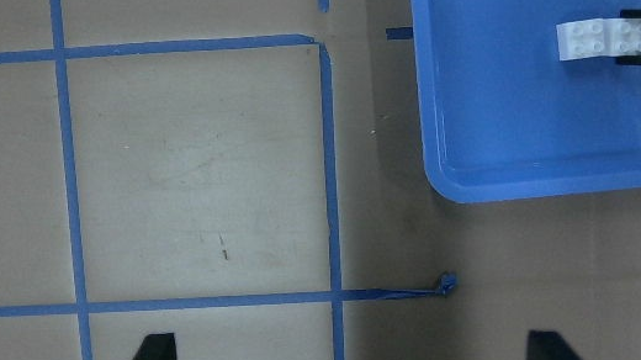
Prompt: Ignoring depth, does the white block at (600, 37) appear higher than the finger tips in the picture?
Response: Yes.

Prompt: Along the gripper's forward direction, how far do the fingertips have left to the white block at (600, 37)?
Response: Estimated 13.4 in.

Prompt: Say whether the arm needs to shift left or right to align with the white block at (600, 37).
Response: Hmm, right.

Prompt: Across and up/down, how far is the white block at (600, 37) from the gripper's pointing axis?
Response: Move the gripper 9.3 in right and 4.1 in up.

